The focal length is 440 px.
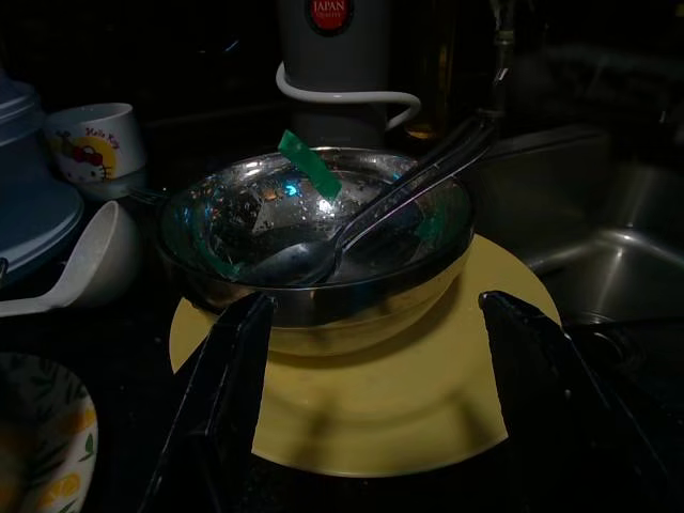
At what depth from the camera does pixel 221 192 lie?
0.266m

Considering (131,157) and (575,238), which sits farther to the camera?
(575,238)

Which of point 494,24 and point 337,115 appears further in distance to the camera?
point 494,24

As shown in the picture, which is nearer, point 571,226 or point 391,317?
point 391,317

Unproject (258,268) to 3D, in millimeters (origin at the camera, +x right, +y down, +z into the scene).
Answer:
(-48, 8, 244)

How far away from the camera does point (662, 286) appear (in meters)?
0.609

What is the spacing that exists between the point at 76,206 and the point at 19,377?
0.639 feet

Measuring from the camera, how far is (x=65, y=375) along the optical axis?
242mm

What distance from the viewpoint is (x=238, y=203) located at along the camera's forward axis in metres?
0.268

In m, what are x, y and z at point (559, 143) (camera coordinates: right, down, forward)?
(0.299, -0.153, 0.605)

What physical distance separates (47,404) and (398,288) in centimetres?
19.3

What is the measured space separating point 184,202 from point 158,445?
7.96 inches

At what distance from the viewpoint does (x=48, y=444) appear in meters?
0.209

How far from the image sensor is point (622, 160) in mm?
639

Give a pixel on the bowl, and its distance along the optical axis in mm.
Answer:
(322,230), 276 mm

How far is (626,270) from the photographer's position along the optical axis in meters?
0.644

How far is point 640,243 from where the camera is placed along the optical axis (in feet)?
2.167

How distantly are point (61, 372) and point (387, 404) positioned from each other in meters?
0.182
